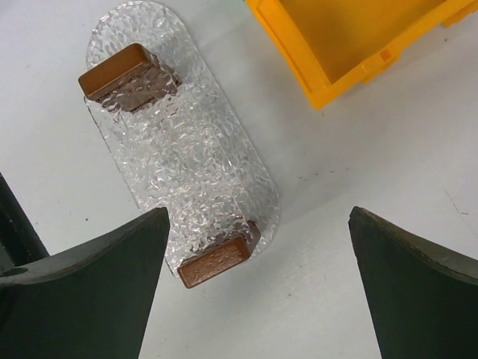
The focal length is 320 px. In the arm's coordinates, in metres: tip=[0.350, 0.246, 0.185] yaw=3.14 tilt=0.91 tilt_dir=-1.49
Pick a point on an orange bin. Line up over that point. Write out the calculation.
Orange bin: pixel (354, 31)
Going straight down, the gripper lands at: (279, 197)
Gap right in the picture ≈ 0.076 m
Gap up in the picture ≈ 0.159 m
Picture right, in the arm's axes = (cos(yaw), sin(yaw)) = (cos(3.14), sin(3.14)) = (-1.000, 0.002)
Picture up, in the arm's axes = (-sin(yaw), cos(yaw)) = (-0.002, -1.000)
Move = gap right × picture right + gap up × picture up = 0.076 × (-1.000, 0.002) + 0.159 × (-0.002, -1.000) = (-0.076, -0.159) m
New position = tip + move = (0.350, 0.246) + (-0.076, -0.159) = (0.274, 0.087) m
Distance to move = √((-0.076)² + (-0.159)²) = 0.176 m
Lined up before moving (within 0.02 m)? 0.176 ≥ 0.02, so no
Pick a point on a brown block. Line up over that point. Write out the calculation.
Brown block: pixel (129, 79)
Going straight down, the gripper lands at: (279, 197)
Gap right in the picture ≈ -0.117 m
Gap up in the picture ≈ 0.102 m
Picture right, in the arm's axes = (cos(yaw), sin(yaw)) = (cos(3.14), sin(3.14)) = (-1.000, 0.002)
Picture up, in the arm's axes = (-sin(yaw), cos(yaw)) = (-0.002, -1.000)
Move = gap right × picture right + gap up × picture up = -0.117 × (-1.000, 0.002) + 0.102 × (-0.002, -1.000) = (0.117, -0.102) m
New position = tip + move = (0.350, 0.246) + (0.117, -0.102) = (0.467, 0.144) m
Distance to move = √(0.117² + (-0.102)²) = 0.155 m
Lined up before moving (within 0.02 m)? 0.155 ≥ 0.02, so no
